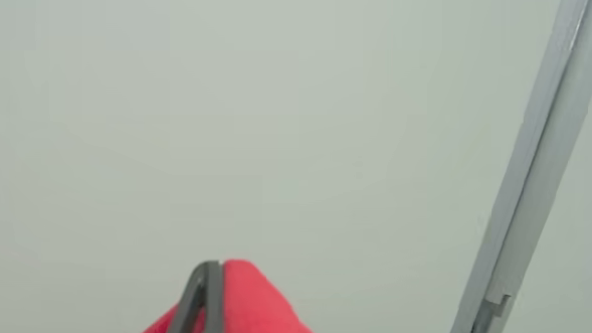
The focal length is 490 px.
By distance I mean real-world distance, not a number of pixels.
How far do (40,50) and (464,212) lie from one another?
0.569 meters

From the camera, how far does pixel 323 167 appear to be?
64.0cm

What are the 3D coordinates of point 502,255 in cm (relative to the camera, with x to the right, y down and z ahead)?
(27.7, 12.1, 68.5)

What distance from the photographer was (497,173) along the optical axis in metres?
0.667

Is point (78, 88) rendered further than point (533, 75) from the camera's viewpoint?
No

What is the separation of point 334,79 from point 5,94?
403 millimetres

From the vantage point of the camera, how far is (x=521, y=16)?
64.3cm

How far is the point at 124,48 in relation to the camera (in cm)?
59.3

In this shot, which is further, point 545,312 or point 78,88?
point 545,312

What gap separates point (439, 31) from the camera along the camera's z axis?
0.635 meters

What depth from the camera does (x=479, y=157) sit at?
26.02 inches

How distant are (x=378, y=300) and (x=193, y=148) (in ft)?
1.055

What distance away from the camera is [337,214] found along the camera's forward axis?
0.650m

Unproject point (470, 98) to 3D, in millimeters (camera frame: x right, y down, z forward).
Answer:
(213, -81, 650)

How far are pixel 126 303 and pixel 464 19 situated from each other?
1.822ft

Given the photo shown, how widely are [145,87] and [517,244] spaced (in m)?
0.524

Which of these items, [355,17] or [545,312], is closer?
[355,17]

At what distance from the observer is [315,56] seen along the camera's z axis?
622 millimetres

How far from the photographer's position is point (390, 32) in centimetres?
62.9

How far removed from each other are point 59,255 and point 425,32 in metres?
0.538

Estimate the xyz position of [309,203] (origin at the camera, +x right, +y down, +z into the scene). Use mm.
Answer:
(18, 49, 644)
